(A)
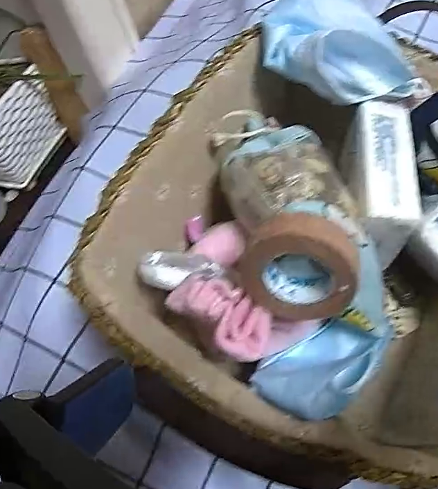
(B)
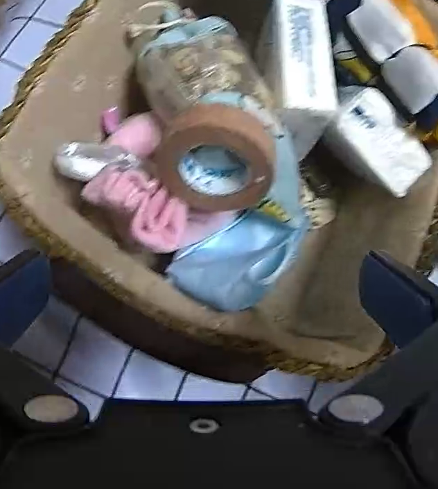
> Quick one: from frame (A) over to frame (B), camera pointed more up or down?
down
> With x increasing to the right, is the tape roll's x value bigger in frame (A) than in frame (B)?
yes
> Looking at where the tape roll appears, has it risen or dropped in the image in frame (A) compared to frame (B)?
dropped
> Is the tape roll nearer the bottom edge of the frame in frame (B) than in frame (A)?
no
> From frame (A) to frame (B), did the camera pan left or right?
right
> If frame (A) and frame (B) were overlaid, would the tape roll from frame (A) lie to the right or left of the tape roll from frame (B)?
right
